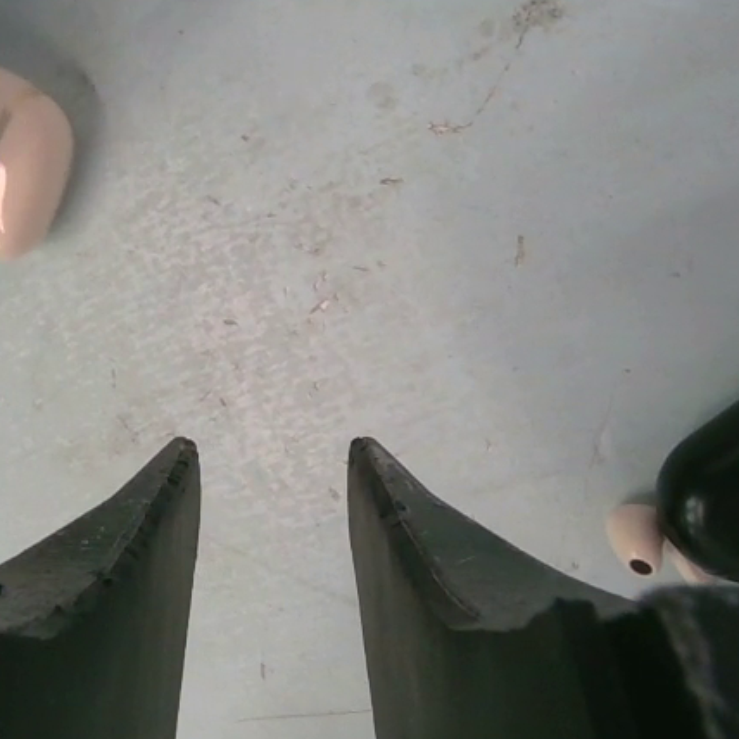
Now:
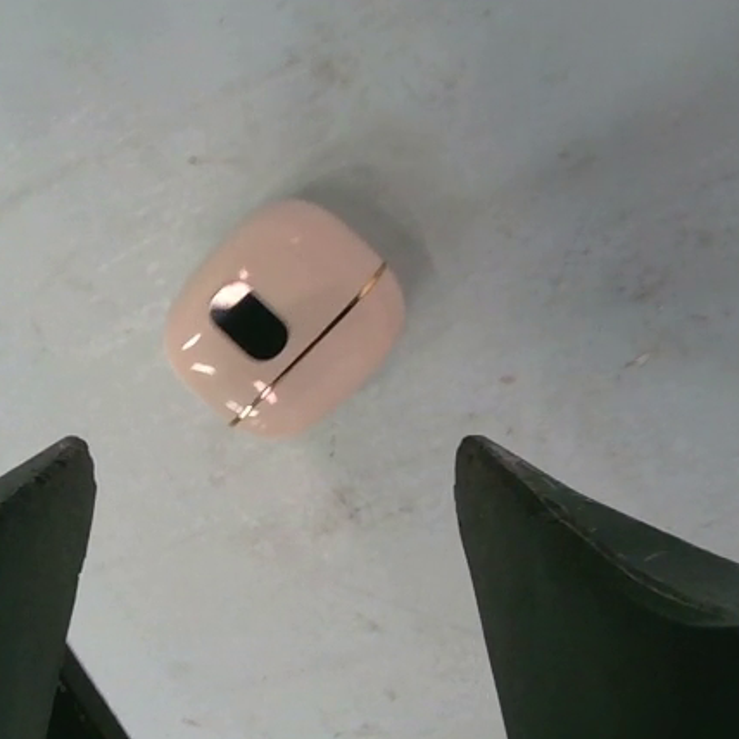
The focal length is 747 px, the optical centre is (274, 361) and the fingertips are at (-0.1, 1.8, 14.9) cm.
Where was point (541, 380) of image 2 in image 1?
[253, 323]
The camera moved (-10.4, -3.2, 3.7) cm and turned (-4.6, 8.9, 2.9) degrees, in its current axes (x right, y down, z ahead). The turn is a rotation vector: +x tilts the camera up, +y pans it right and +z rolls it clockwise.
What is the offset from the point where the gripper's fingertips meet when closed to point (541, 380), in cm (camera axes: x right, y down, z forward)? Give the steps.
In image 1: (253, 323)
Lens distortion: small
Corrected for the turn = (253, 323) rotated by (4.6, -8.9, -2.9) degrees = (131, 265)
Disparity in x = 131 − 541 = -410 px
Pixels from centre = 131 − 274 = -143 px
Depth = (focal length × move right − pixels from centre × move ahead) / disparity = (747 × (-10.4) − (-143) × 3.7) / (-410) = (-7768.8 − (-529.1)) / (-410) = -7239.7 / (-410) = 17.7 cm
Right of the camera = (x − centre x) × depth / focal length = (541 − 274) × 17.7 / 747 = 6.3 cm
Down from the camera = (y − centre y) × depth / focal length = (380 − 361) × 17.7 / 747 = 0.5 cm
Offset = (right, down, depth) − fingertips = (6.3, 0.5, 17.7) − (-0.1, 1.8, 14.9) = (6.4, -1.3, 2.8) cm
Is that point where the fingertips would close? no
